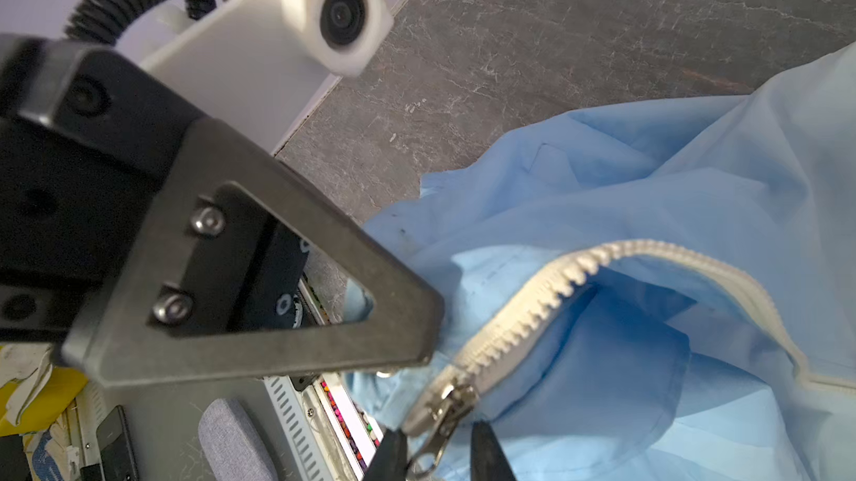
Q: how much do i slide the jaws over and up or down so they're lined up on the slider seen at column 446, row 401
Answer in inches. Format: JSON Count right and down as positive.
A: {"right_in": 0.1, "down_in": -0.8}
